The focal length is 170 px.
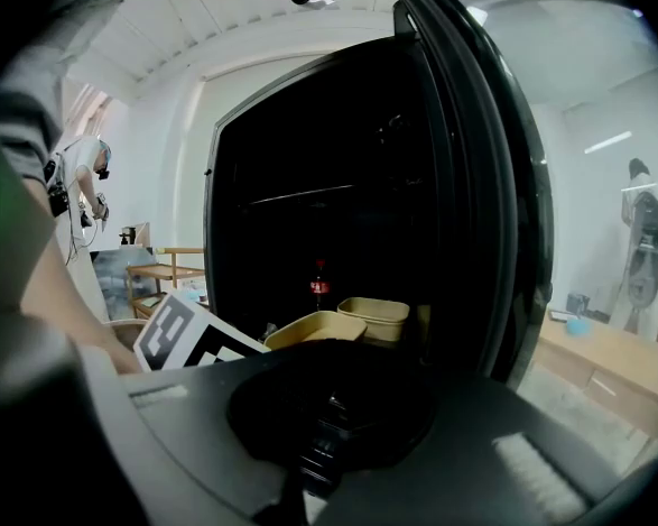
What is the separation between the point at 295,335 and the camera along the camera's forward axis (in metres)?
0.292

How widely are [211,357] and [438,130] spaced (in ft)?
0.752

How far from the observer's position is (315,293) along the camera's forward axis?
45.2 cm

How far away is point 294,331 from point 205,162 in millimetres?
1609

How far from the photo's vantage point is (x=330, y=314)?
350 mm

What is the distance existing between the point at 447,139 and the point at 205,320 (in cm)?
21.8

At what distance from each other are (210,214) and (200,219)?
1.304 m

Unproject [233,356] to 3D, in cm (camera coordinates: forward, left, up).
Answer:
(10.2, 6.7, -6.5)

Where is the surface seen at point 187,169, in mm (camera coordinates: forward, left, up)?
(1137, 1265, 815)

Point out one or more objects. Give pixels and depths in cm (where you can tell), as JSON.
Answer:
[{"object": "container", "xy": [315, 330], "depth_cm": 33.9}, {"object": "wooden table", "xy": [627, 367]}, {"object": "person", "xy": [646, 245]}]

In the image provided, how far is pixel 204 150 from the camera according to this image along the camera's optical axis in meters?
1.105

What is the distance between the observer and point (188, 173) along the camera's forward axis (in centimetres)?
114.0

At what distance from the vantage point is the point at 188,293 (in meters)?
1.128

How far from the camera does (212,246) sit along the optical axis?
10.20 inches

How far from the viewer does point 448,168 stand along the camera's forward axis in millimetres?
96
